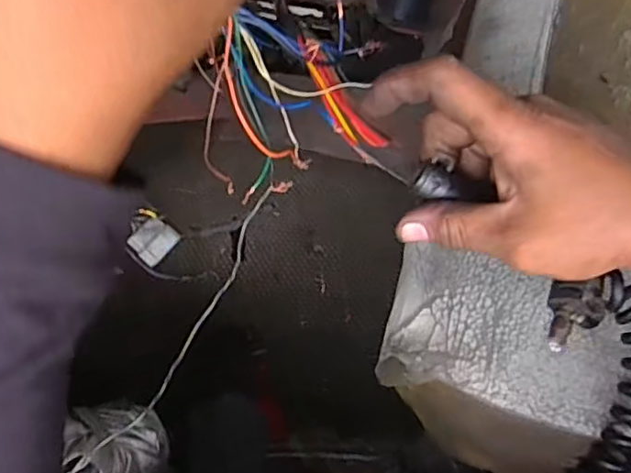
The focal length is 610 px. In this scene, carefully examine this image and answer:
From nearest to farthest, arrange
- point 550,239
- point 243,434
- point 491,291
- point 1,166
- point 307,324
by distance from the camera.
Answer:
point 1,166, point 550,239, point 491,291, point 243,434, point 307,324

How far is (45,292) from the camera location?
13.7 cm

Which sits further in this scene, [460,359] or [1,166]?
[460,359]

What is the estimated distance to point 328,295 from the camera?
0.724 metres

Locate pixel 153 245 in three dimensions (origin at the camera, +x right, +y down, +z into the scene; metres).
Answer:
(-0.126, 0.007, 0.480)

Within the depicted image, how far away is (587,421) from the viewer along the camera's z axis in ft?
1.056

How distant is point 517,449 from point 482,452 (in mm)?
24

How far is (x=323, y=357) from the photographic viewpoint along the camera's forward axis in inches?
26.80

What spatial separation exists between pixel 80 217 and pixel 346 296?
1.971 feet

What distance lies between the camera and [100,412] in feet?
1.615

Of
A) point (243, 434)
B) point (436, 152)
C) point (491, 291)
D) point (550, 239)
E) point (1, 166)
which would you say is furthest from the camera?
point (243, 434)

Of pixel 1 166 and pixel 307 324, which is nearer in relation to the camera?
pixel 1 166

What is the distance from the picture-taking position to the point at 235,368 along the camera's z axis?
2.155ft

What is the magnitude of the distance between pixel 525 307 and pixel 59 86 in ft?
0.944

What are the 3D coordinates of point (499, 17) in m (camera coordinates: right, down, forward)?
(0.150, -0.177, 0.494)

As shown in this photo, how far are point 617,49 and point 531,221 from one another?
10.22 inches

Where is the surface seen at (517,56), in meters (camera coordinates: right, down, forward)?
(0.152, -0.135, 0.454)

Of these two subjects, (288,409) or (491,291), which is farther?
(288,409)

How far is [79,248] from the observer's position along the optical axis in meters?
0.135

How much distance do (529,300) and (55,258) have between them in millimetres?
278

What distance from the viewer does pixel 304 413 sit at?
0.640 m

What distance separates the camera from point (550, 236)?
266 mm
